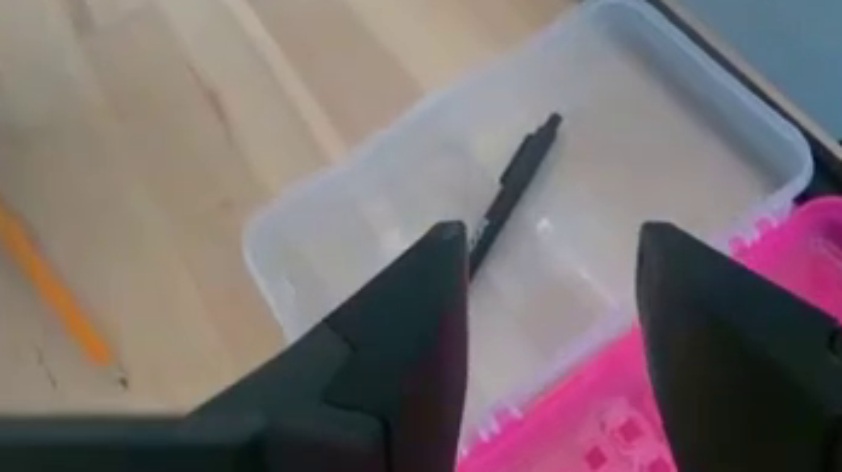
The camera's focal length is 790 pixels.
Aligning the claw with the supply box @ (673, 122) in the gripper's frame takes 8.4 cm right and 6.7 cm down.
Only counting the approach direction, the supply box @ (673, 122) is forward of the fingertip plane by 26.0 cm.
